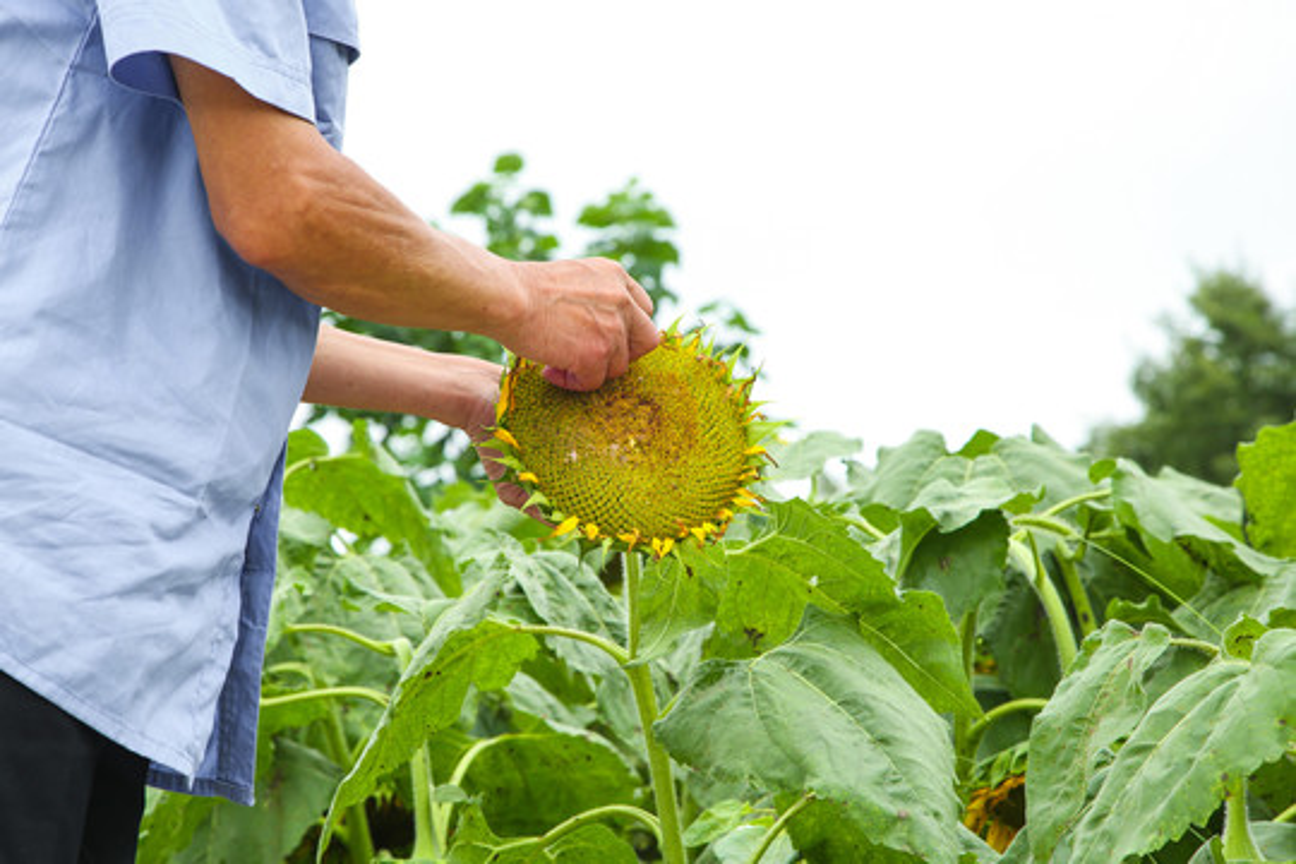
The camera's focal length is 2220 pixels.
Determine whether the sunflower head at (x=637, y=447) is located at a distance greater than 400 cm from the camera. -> Nope
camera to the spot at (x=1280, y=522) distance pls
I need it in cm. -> 246 cm
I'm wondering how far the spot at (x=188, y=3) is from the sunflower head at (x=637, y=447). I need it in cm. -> 49 cm
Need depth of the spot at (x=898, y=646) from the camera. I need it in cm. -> 197 cm
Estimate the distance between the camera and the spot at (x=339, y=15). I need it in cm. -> 171 cm
